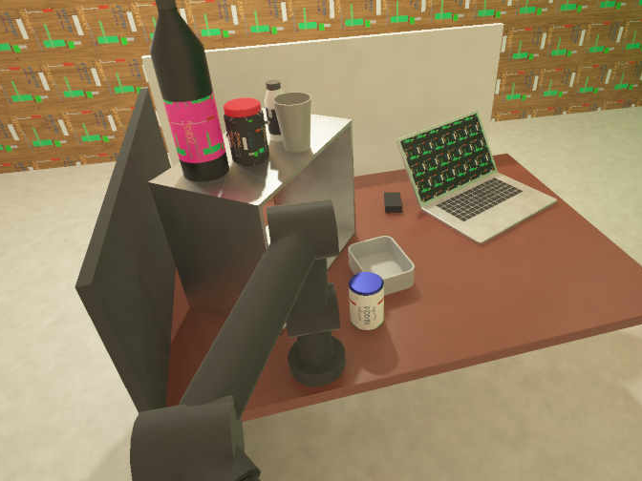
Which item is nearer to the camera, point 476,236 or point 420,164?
point 476,236

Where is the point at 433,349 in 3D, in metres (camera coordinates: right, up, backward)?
(0.232, -0.226, -0.968)

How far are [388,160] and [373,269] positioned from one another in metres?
0.705

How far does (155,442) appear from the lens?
0.472 m

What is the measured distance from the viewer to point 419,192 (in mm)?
1386

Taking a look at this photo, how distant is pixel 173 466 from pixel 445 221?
1.017 m

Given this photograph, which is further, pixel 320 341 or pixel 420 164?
pixel 420 164

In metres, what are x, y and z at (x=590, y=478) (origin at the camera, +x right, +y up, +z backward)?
(0.839, -0.742, -1.418)

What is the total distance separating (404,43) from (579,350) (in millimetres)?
1345

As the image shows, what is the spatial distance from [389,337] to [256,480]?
0.576 metres

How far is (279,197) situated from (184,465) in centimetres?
96.2

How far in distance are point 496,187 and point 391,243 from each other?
0.465m

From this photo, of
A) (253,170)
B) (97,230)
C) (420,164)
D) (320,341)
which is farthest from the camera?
(420,164)

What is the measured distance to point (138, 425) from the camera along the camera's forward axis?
19.15 inches

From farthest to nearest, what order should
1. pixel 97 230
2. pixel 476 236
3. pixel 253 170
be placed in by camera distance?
pixel 476 236 → pixel 253 170 → pixel 97 230

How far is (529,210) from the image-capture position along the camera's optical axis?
1331 millimetres

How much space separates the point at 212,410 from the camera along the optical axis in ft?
1.611

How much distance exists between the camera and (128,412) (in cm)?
178.6

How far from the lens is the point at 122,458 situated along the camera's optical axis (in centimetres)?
164.2

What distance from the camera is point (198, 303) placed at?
1110 mm

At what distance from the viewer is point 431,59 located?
1583mm

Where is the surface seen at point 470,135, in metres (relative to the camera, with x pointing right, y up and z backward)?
(0.476, 0.336, -1.483)

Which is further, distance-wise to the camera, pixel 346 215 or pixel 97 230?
pixel 346 215
